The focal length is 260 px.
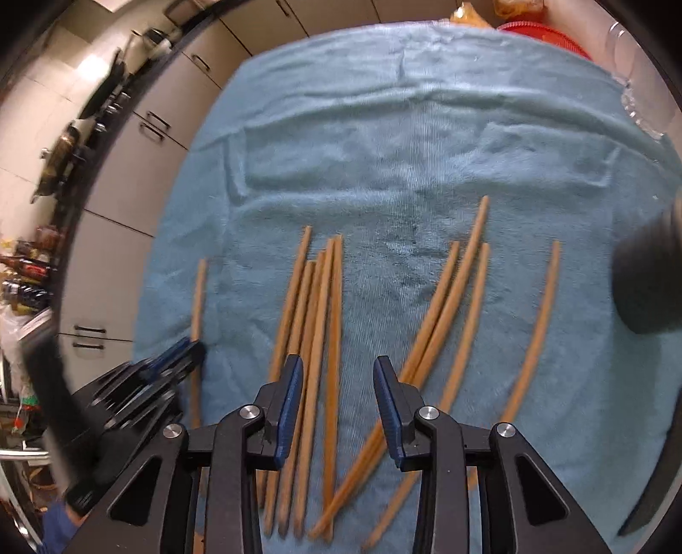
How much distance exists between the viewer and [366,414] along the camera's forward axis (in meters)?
0.151

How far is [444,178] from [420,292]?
0.273ft

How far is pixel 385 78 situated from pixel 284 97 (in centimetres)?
11.7

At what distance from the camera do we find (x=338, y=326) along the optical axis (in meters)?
0.166

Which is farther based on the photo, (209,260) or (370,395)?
(209,260)

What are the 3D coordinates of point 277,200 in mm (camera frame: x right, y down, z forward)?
(-48, -78, 202)

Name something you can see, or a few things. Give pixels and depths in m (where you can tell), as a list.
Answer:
- dark cup (647, 280)
- red bowl (545, 34)
- looser group (461, 280): 0.142 m

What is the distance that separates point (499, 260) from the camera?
13.9 centimetres

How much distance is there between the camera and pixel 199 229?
0.232 metres

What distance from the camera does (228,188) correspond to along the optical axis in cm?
22.8

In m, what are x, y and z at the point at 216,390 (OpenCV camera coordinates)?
(-0.100, 0.080, 0.193)

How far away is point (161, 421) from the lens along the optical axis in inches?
4.93

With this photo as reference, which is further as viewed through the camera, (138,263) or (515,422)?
(138,263)

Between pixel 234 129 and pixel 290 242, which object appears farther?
pixel 234 129

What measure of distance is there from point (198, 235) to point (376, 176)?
0.581 ft

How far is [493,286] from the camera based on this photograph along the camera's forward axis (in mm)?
138

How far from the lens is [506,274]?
13.6 centimetres

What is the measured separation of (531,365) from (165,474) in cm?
17.7
